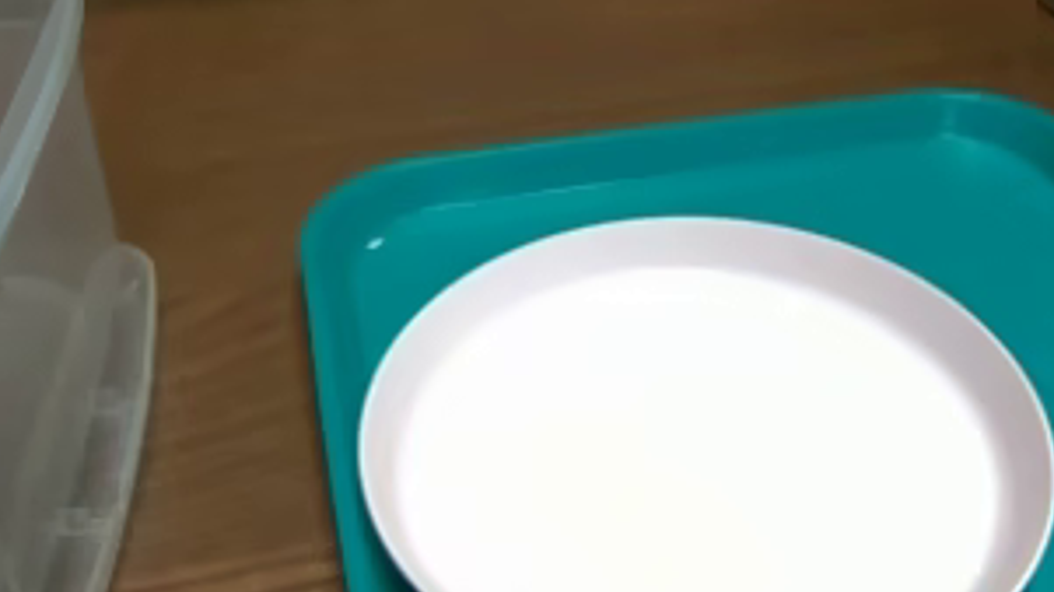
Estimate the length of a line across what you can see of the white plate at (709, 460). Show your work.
Real size ≈ 18.1 cm
Edges: (368, 502), (1043, 425)
Size in pixels = √((1043 − 368)² + (502 − 425)²) = 679 px
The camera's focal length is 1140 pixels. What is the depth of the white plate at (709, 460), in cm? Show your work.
Distance from the camera = focal length × real size / size in pixels = 1140 × 18.1 / 679 = 30.4 cm
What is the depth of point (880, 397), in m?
0.339
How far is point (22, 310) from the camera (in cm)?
25.9
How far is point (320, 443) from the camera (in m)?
0.329
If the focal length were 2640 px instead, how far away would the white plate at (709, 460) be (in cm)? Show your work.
Distance from the camera = focal length × real size / size in pixels = 2640 × 18.1 / 679 = 70.4 cm
